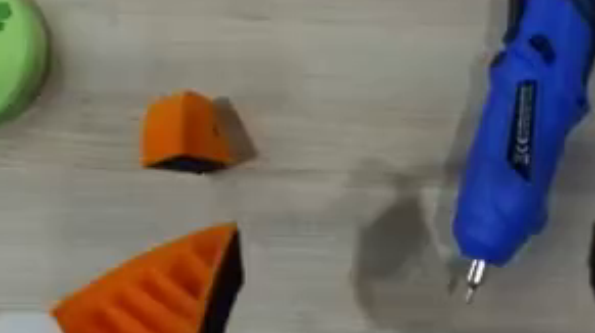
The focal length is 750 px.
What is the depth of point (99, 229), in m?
0.436
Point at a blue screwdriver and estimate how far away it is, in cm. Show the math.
Location: (534, 68)
Edges: (490, 79), (587, 104)
Size in pixels = √((587 - 490)² + (104 - 79)²) = 100 px
Real size ≈ 5.3 cm
Distance = focal length · real size / size in pixels = 750 · 5.3 / 100 = 39.8 cm
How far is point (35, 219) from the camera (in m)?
0.437
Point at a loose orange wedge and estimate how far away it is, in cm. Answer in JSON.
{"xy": [189, 133], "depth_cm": 36.3}
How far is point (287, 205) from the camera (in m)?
0.432
